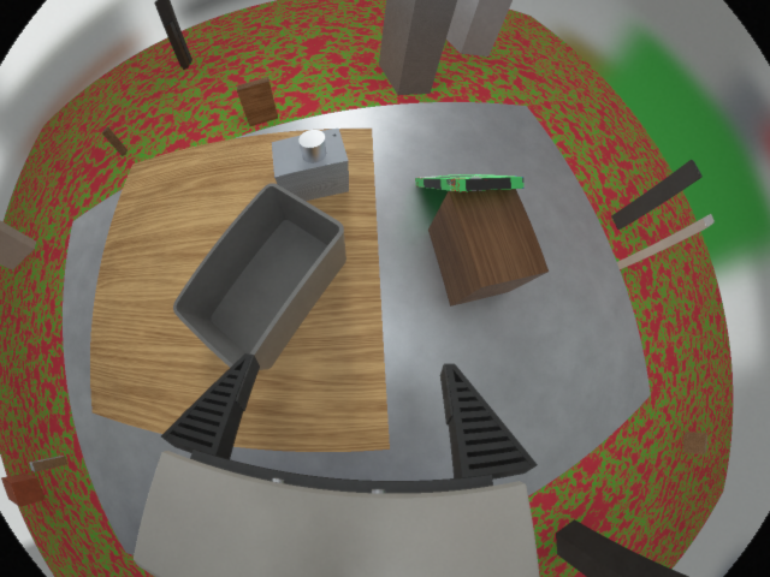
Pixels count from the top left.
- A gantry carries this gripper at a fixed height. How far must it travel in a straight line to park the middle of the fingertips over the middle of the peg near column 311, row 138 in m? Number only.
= 0.228
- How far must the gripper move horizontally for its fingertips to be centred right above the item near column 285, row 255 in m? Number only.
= 0.122
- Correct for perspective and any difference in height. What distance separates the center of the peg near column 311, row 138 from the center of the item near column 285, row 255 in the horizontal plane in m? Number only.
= 0.149
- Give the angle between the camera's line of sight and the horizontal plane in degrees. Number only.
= 74
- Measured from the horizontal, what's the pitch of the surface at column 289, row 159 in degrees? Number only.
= 0
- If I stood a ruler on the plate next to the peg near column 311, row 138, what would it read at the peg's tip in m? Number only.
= 0.026
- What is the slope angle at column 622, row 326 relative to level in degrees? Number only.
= 0
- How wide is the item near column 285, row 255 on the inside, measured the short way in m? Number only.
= 0.092
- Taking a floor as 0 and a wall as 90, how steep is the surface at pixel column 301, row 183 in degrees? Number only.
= 90
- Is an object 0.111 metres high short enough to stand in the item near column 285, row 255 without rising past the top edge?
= No.
